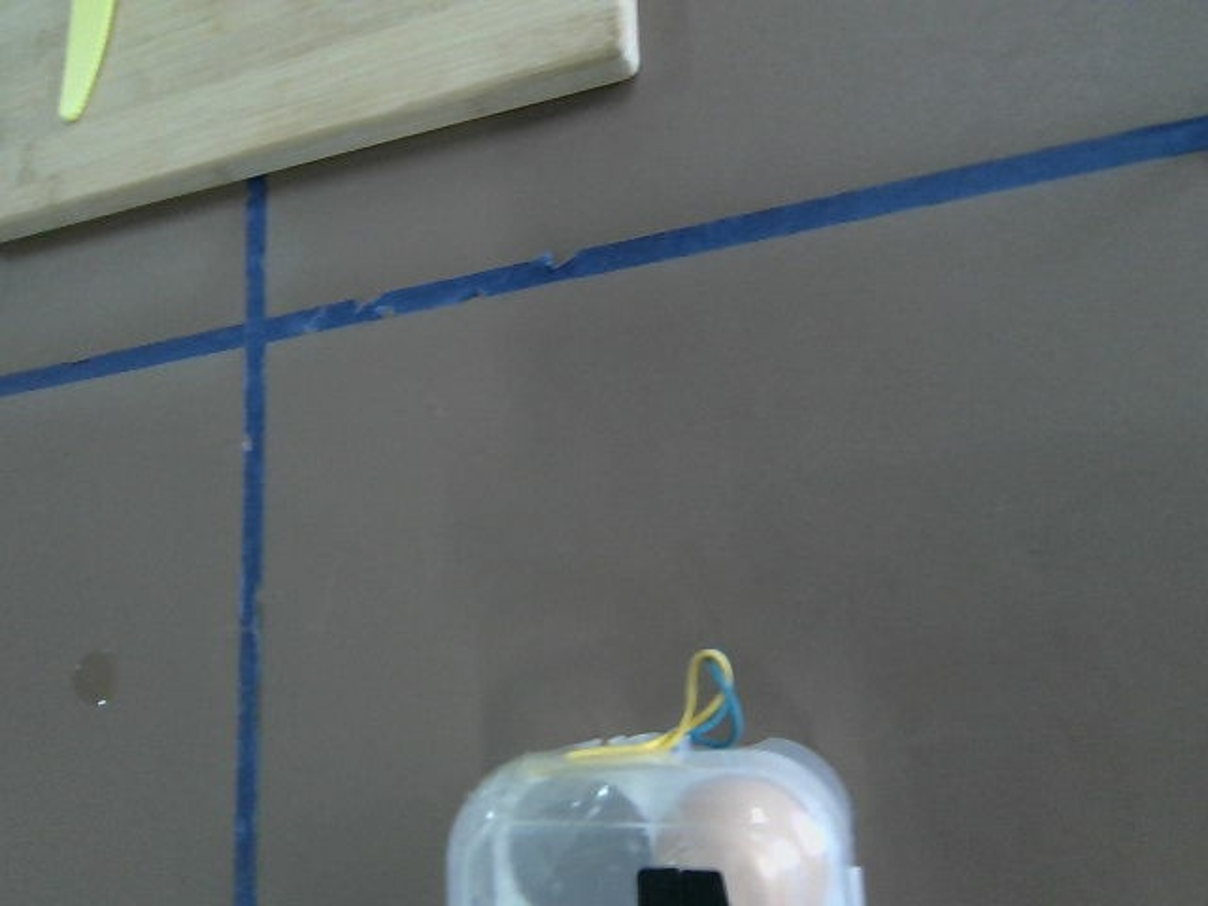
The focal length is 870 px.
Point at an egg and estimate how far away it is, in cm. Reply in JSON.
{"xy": [744, 829], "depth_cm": 21.8}
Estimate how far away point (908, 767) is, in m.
0.249
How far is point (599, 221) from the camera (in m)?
0.306
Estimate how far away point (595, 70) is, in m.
0.305
